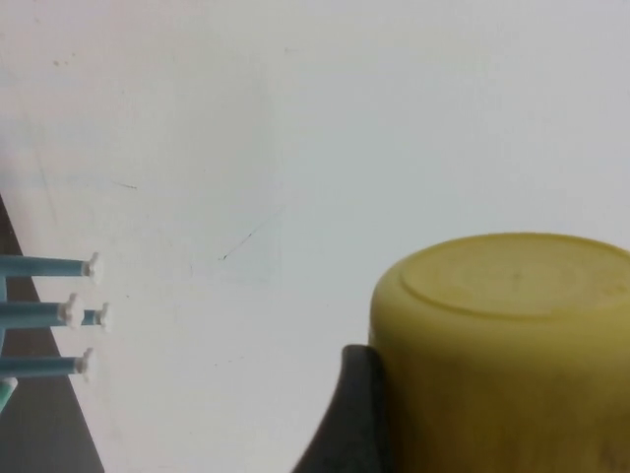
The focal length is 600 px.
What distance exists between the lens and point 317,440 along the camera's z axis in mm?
80

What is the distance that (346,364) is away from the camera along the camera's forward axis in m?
0.103

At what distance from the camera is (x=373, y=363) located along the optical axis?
0.104 m

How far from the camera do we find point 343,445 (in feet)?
0.260

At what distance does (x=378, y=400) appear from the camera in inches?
3.59
